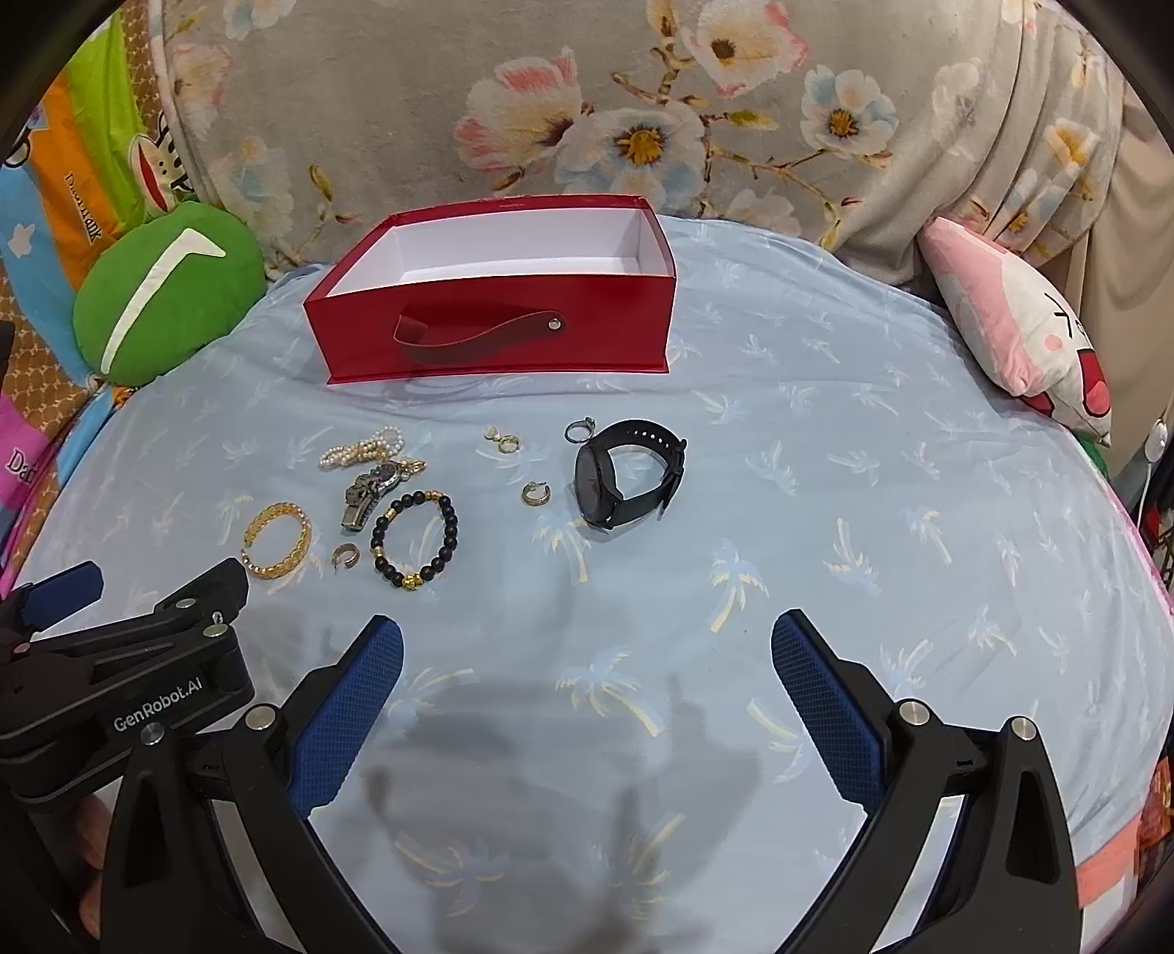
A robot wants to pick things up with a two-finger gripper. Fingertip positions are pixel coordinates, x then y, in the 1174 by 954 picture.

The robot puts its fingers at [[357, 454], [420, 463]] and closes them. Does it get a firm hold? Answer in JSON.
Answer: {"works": false, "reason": "slips"}

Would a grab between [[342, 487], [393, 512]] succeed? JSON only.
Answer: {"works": true}

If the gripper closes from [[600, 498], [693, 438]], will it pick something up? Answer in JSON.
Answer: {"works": false, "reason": "finger_hits_object"}

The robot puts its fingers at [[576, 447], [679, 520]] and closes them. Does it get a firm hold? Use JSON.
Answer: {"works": true}

